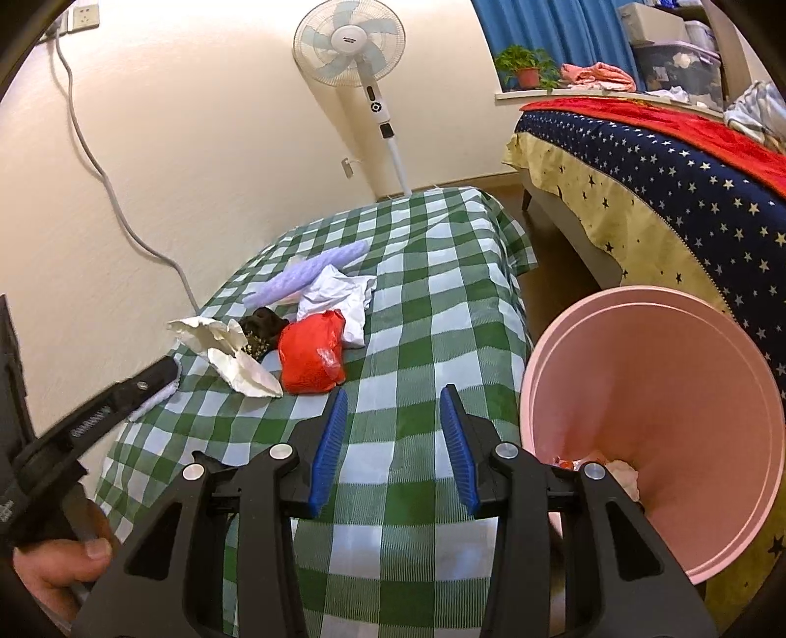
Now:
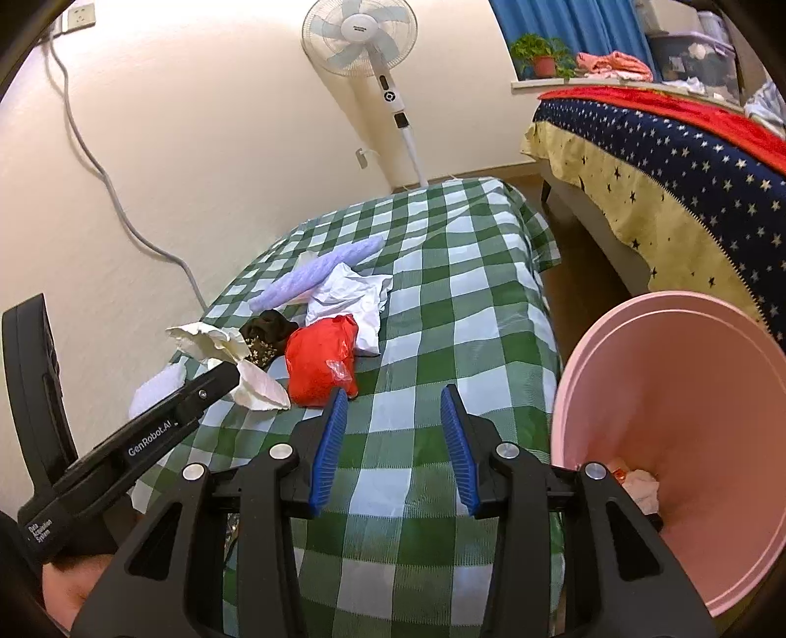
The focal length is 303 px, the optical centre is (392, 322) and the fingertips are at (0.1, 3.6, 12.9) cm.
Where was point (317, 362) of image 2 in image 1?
[309, 352]
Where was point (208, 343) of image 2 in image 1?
[207, 335]
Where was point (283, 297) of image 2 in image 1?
[276, 294]
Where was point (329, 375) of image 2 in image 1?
[320, 362]
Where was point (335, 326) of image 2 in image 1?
[325, 320]
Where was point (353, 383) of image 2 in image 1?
[341, 370]
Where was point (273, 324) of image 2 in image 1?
[266, 320]
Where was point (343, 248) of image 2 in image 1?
[331, 252]
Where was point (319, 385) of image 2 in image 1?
[310, 374]
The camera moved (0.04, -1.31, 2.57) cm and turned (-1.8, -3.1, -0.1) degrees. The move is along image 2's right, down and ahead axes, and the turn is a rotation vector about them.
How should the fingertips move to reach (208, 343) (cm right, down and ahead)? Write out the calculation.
Same point in image 1: (207, 335)
Lens distortion: noticeable, but triangulation still works here
Without the rotation = (207, 335) rotated by (1.8, 3.1, 0.1) degrees = (229, 325)
Shift in x = 229 - 208 = 21 px
Pixels from centre = 229 - 392 = -163 px
Depth = (focal length * move right - pixels from centre * move ahead) / shift = (303 * 0.04 - (-163) * 2.57) / 21 = (12.12 - (-418.91)) / 21 = 431.03 / 21 = 20.5 cm
Right of the camera: about -14.5 cm
Down from the camera: about 1.7 cm
From the fingertips = (right, down, depth) - fingertips = (-14.5, 1.7, 20.5) - (0.1, 3.6, 12.9) = (-14.6, -1.9, 7.6) cm
Is that point where the fingertips would close? no
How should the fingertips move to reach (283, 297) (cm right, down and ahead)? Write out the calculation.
Same point in image 1: (276, 294)
Lens distortion: too large to triangulate
Depth by eye: about 26.8 cm
Right of the camera: about -10.2 cm
Down from the camera: about -2.4 cm
From the fingertips = (right, down, depth) - fingertips = (-10.2, -2.4, 26.8) - (0.1, 3.6, 12.9) = (-10.3, -6.0, 13.9) cm
Is that point where the fingertips would close? no
